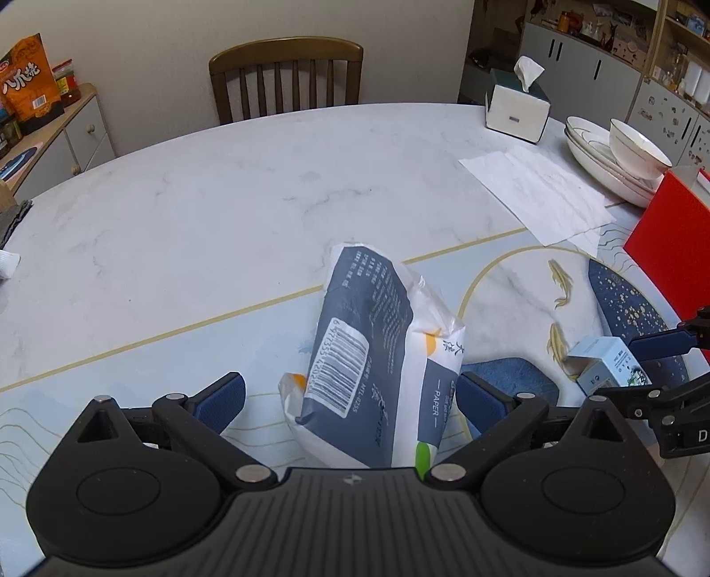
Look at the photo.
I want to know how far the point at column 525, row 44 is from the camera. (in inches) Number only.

65.6

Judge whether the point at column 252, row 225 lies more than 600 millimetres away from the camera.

Nope.

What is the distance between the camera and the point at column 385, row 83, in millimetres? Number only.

1007

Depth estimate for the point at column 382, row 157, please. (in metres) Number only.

0.329

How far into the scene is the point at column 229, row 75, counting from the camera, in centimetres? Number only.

78.5

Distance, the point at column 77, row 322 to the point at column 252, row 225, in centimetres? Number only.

16.3

